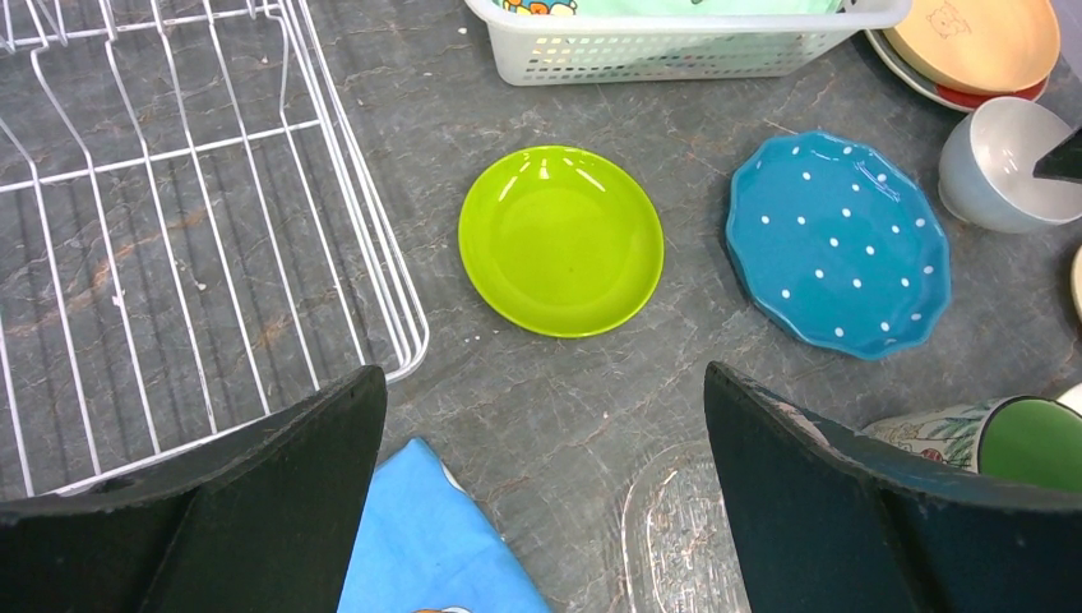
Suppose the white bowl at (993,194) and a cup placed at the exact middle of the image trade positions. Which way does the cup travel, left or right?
right
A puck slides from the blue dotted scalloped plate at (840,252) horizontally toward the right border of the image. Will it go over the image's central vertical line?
no
